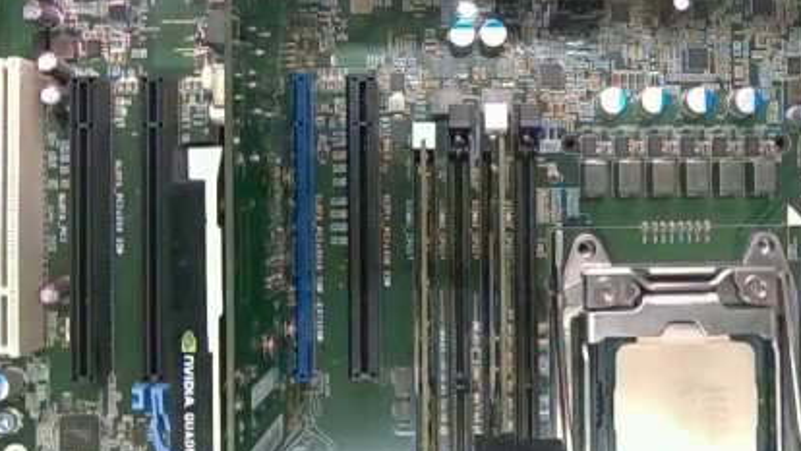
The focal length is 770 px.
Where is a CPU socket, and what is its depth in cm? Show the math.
Location: (680, 417)
Endpoints: (559, 388), (795, 385)
Size in the image = sqrt((795 - 559)^2 + (388 - 385)^2) = 236 px
True size: about 7.4 cm
Depth = focal length * true size / size in the image = 770 * 7.4 / 236 = 24.1 cm
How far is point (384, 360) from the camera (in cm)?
23.3
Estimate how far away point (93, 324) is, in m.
0.225
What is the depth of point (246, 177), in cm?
17.3
